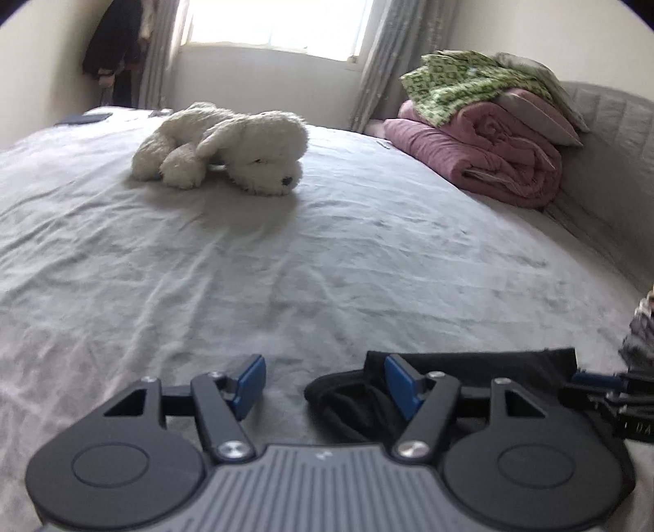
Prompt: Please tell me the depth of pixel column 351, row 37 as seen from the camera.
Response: 1856 mm

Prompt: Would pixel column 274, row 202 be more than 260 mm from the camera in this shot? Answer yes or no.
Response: Yes

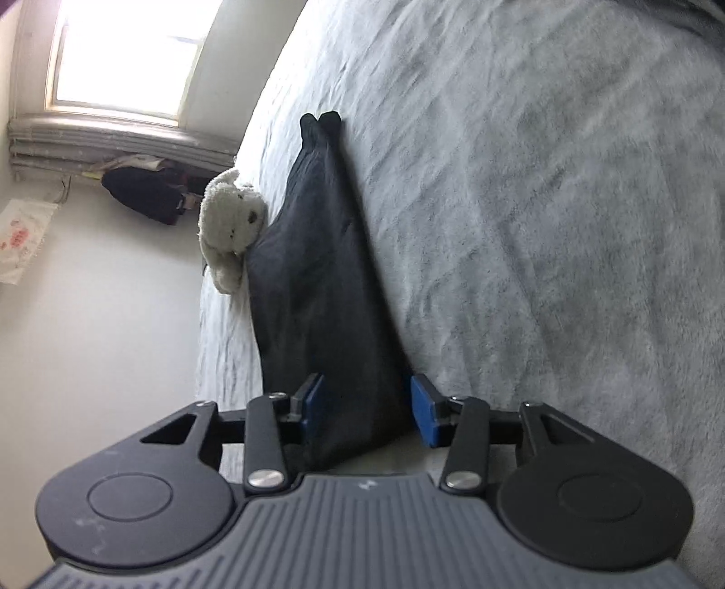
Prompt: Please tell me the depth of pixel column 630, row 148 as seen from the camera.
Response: 80 mm

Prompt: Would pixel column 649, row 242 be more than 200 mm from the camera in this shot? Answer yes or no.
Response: No

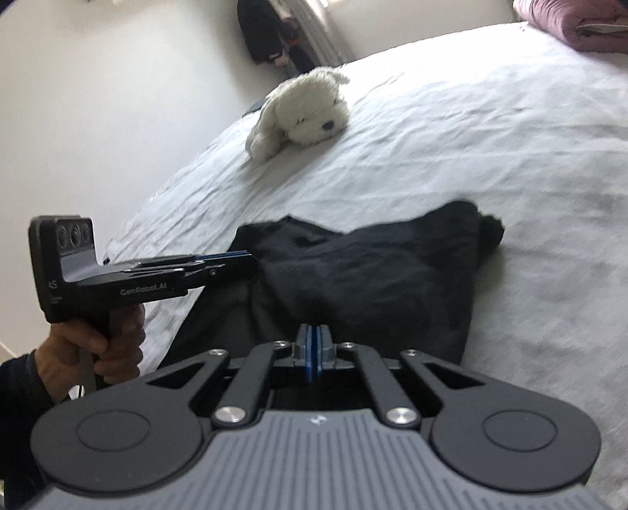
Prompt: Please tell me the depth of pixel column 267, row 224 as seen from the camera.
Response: 288 mm

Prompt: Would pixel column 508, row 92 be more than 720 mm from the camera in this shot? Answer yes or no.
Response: No

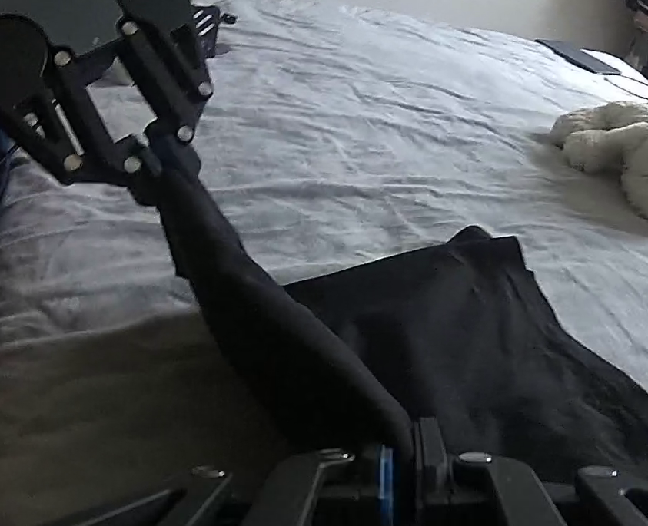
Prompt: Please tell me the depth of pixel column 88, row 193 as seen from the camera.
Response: 410 mm

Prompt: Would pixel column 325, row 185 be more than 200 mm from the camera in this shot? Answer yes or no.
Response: Yes

